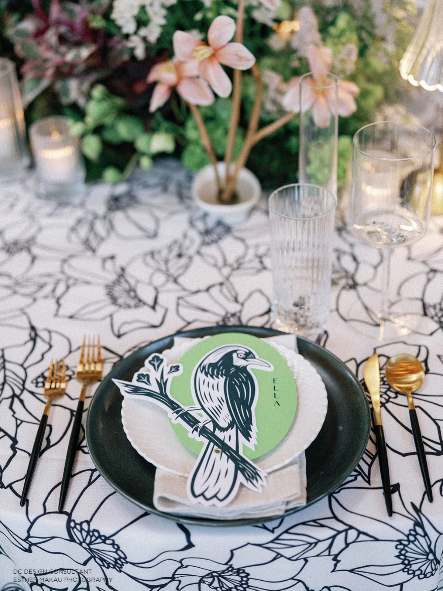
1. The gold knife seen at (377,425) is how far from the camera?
That's 918 millimetres.
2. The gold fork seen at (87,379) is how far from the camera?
That's 998 millimetres.
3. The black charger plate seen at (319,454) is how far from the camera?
That's 883 millimetres.
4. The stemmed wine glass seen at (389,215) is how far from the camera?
That's 1052 millimetres.
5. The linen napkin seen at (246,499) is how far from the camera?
That's 837 millimetres.
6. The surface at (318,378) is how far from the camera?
That's 934 millimetres.
